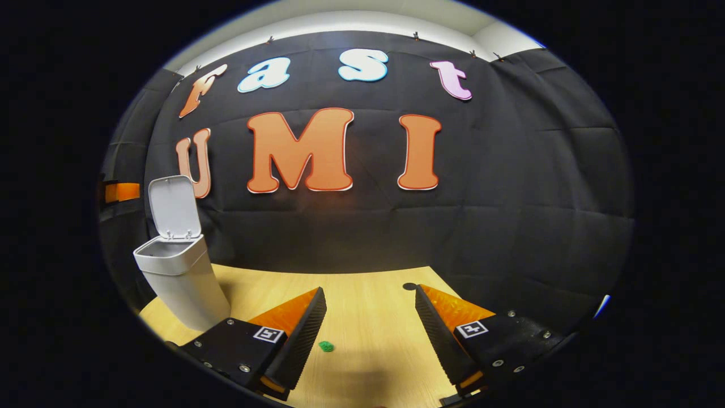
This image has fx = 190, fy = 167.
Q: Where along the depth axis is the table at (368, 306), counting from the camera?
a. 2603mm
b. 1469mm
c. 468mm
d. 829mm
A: c
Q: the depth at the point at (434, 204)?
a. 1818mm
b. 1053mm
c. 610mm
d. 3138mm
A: c
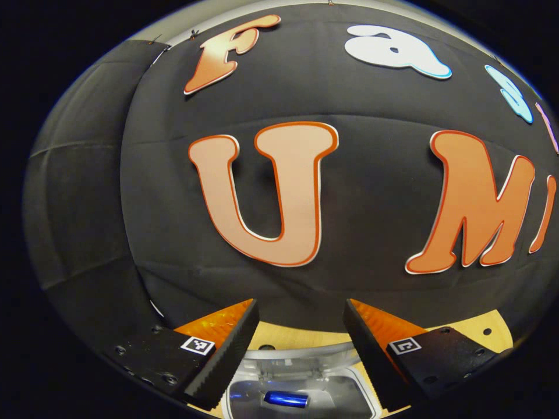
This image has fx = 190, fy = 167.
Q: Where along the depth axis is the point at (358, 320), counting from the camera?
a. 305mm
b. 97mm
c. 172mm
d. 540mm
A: b
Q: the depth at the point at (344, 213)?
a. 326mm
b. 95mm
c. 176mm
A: a
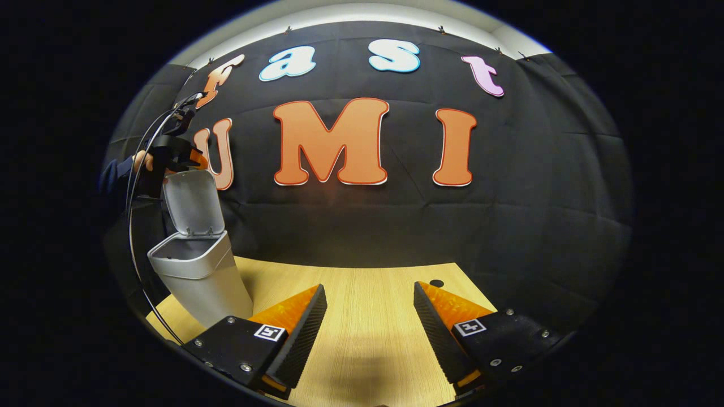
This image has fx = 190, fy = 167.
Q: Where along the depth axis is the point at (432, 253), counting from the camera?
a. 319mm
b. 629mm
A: b
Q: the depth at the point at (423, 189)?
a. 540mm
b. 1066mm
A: a
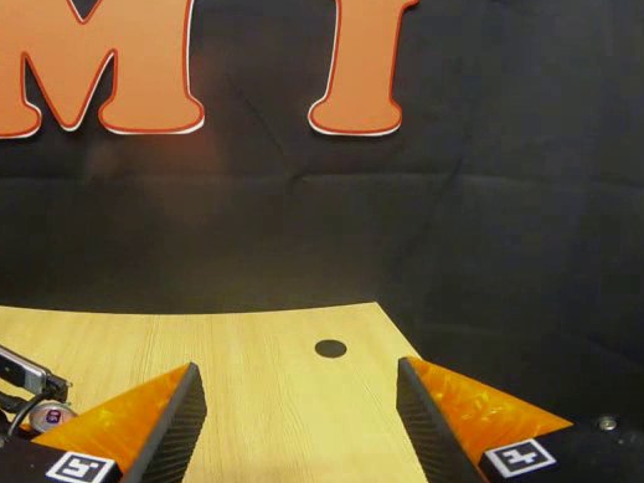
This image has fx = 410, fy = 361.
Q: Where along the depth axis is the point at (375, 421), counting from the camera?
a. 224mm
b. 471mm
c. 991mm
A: b
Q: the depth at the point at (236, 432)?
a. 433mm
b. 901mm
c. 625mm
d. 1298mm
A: a
